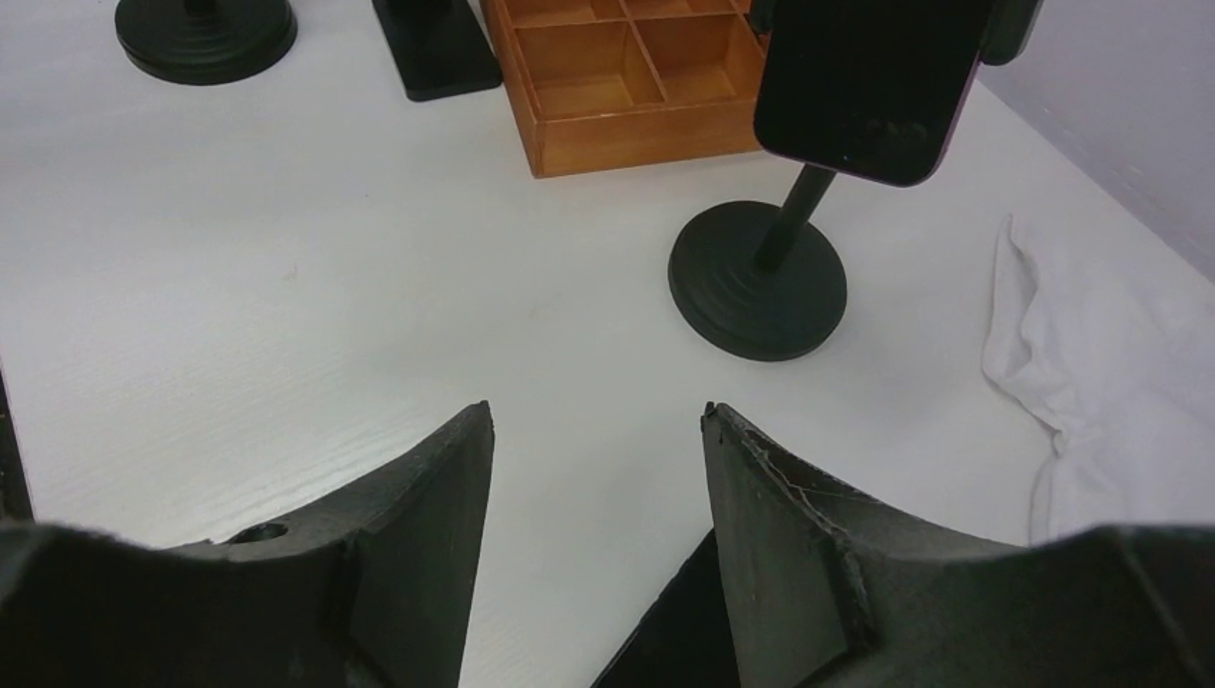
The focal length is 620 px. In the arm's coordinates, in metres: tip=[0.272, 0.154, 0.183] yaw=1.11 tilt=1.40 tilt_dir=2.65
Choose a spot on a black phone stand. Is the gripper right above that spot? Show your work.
Black phone stand: at (195, 42)
Spot straight below the gripper: (550, 554)
Gap right in the image ~ -0.252 m
Gap up in the image ~ 0.321 m
Image right, in the arm's axes = (cos(yaw), sin(yaw)) = (cos(1.11), sin(1.11)) = (0.445, 0.896)
Image up, in the arm's axes = (-sin(yaw), cos(yaw)) = (-0.896, 0.445)
Move = gap right * image right + gap up * image up = -0.252 * (0.445, 0.896) + 0.321 * (-0.896, 0.445) = (-0.400, -0.083) m
New position = tip + move = (0.272, 0.154) + (-0.400, -0.083) = (-0.128, 0.071) m
Distance to move = sqrt((-0.400)**2 + (-0.083)**2) = 0.409 m
Lined up (within 0.02 m)? 0.409 >= 0.02, so no
